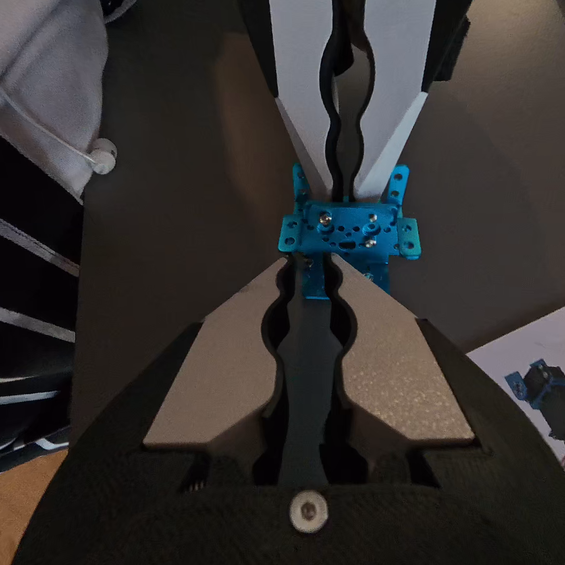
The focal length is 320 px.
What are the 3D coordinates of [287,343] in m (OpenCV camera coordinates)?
(0.004, 0.029, 0.156)

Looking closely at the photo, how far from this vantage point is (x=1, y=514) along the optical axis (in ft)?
3.244

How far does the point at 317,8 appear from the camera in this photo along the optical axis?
4.77 inches

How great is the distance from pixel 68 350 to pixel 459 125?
0.926 ft

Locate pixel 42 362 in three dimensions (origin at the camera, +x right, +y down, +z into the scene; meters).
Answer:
(-0.136, 0.045, 0.202)

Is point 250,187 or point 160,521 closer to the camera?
point 160,521

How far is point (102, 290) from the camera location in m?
0.172

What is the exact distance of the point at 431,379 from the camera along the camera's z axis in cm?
7.3

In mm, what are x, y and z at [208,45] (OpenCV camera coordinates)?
(-49, -164, 231)

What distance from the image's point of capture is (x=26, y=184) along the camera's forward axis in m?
0.160

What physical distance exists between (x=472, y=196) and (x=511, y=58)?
0.415 ft

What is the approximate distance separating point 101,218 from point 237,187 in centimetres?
7.4

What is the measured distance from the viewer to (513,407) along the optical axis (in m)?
0.065

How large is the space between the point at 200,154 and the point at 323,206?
9.7 centimetres

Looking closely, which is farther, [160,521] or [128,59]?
[128,59]

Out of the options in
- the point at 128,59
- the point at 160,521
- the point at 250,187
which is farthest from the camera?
the point at 128,59

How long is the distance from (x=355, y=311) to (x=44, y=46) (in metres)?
0.200

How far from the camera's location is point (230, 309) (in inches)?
4.00

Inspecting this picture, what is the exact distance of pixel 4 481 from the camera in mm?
1003

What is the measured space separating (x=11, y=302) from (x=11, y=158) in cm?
6.5

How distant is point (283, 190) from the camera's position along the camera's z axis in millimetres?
187

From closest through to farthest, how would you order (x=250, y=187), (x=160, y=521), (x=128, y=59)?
(x=160, y=521)
(x=250, y=187)
(x=128, y=59)
